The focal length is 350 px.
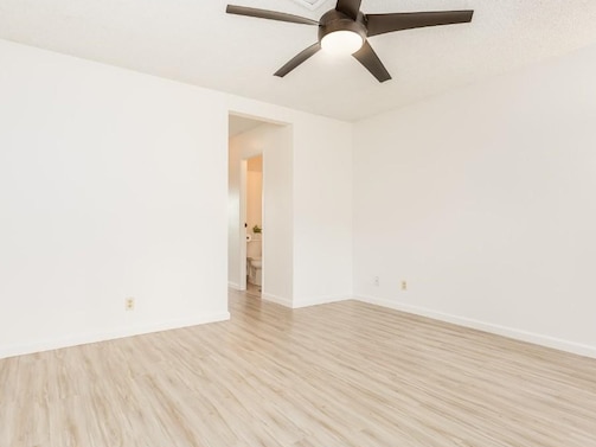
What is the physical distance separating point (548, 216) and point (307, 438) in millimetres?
2790

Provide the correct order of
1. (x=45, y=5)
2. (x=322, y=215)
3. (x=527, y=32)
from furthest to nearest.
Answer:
(x=322, y=215)
(x=527, y=32)
(x=45, y=5)

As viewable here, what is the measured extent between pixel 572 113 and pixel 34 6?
4129mm

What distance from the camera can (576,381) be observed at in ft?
7.96

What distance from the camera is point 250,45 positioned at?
2761mm

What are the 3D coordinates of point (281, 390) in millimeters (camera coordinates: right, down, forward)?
(-108, 1037, 2146)

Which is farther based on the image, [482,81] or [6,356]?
[482,81]

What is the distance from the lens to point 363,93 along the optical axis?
3838 millimetres

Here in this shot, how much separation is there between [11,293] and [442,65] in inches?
161

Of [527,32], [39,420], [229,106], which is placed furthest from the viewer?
[229,106]

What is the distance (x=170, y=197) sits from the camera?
11.1 feet

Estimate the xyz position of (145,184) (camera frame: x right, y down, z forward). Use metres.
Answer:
(-1.47, -0.37, 3.23)

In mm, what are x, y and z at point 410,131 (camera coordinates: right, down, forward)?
(1332, -1104, 4255)

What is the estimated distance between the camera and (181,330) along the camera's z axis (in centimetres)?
331

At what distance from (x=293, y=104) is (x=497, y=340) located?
3239 mm

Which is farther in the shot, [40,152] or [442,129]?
[442,129]

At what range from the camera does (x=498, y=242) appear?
347 centimetres

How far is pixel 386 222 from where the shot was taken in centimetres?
453

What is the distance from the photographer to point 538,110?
126 inches

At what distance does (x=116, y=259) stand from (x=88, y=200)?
0.57 m

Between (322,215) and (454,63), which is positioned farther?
(322,215)

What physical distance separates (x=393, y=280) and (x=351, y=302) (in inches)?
25.8

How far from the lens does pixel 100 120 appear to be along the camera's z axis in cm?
299
